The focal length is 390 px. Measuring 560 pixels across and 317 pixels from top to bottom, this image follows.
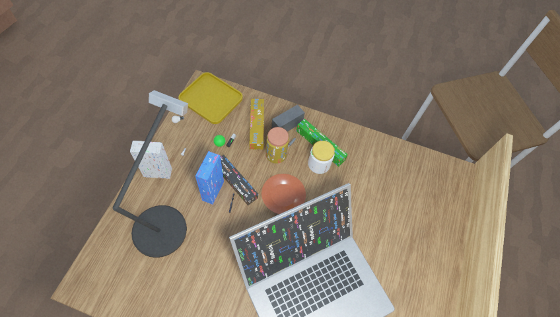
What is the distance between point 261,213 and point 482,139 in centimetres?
116.2

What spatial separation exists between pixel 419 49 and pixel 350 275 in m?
2.03

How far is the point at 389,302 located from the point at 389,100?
5.223ft

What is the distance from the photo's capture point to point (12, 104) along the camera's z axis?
2279mm

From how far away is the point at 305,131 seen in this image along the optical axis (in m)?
1.34

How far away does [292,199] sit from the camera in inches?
49.59

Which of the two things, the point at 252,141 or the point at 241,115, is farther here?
the point at 241,115

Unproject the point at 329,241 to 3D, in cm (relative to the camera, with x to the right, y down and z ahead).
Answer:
(14.5, 24.4, 116.2)

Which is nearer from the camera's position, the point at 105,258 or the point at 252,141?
the point at 105,258

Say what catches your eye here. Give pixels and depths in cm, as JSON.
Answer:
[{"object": "block", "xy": [288, 118], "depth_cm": 134.1}, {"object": "box", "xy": [238, 181], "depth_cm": 124.2}]

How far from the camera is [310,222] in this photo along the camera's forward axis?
1079 mm

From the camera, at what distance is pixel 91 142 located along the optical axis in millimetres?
2190

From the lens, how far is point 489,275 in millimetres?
1013

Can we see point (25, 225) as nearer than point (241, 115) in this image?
No

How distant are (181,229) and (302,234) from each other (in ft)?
1.20

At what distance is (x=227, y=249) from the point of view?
1.17 m

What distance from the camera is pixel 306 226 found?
1.08 meters

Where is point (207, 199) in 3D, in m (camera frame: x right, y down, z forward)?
(-0.222, 0.125, 1.211)
